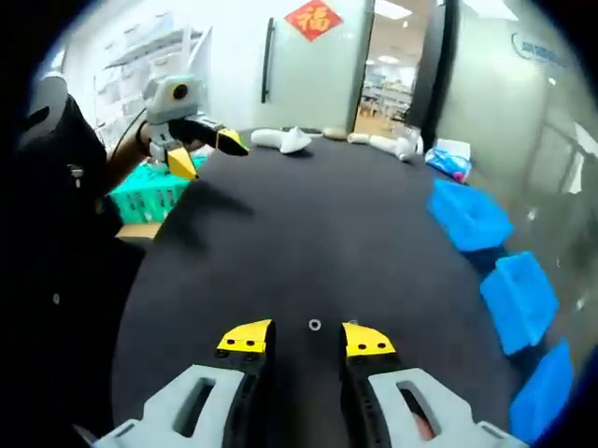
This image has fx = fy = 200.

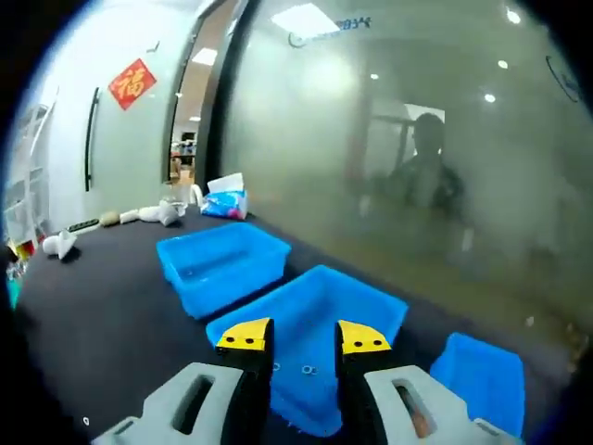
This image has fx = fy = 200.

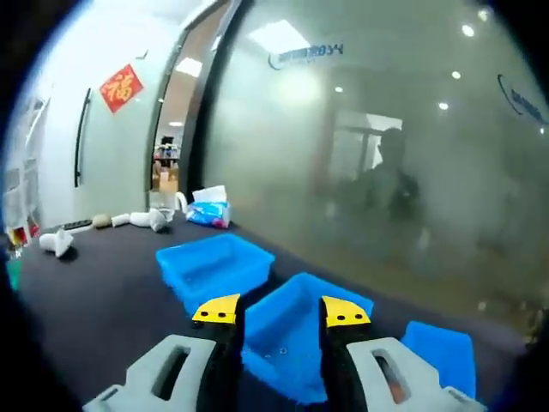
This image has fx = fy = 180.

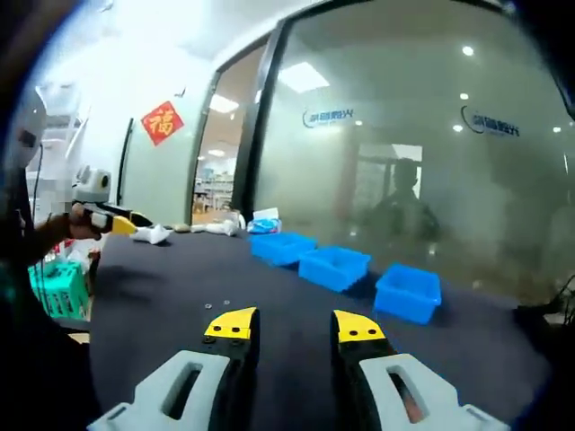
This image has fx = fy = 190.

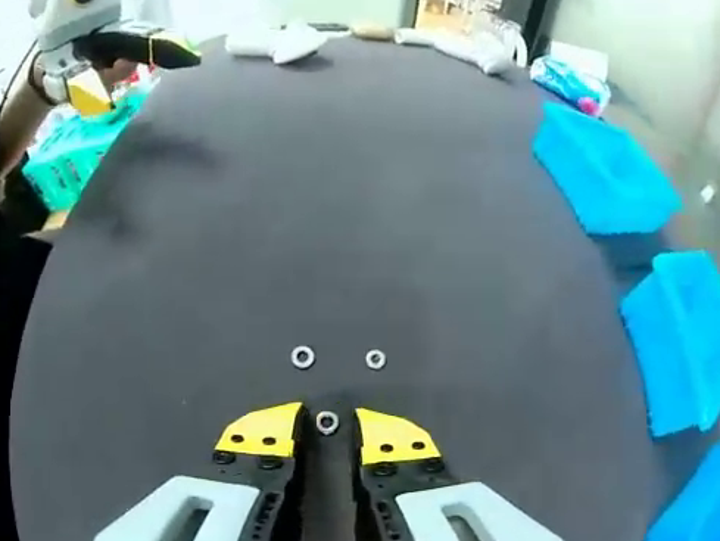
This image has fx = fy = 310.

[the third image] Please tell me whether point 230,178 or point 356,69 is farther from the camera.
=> point 230,178
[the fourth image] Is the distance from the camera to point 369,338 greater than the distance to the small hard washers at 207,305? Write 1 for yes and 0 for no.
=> 0
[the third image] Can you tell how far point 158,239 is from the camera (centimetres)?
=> approximately 35.9 centimetres
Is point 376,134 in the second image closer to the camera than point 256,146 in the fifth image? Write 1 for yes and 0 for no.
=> 0
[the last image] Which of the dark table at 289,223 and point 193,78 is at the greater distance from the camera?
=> point 193,78
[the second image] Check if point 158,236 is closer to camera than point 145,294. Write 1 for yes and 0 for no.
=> 0
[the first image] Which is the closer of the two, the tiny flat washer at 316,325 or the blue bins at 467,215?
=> the tiny flat washer
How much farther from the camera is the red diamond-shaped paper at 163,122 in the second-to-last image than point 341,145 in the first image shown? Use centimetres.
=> 77.1 centimetres
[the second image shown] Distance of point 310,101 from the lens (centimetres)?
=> approximately 36.8 centimetres
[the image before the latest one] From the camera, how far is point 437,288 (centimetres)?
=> approximately 26.4 centimetres
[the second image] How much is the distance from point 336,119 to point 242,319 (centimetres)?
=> approximately 37.1 centimetres
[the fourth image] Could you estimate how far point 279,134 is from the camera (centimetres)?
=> approximately 86.7 centimetres
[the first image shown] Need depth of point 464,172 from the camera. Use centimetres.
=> approximately 39.2 centimetres
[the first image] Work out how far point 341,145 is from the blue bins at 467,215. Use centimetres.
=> approximately 35.4 centimetres
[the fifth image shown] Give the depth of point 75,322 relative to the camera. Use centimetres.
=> approximately 11.9 centimetres
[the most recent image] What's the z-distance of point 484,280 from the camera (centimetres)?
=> approximately 16.7 centimetres
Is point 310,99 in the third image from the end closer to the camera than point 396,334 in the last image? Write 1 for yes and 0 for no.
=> 0
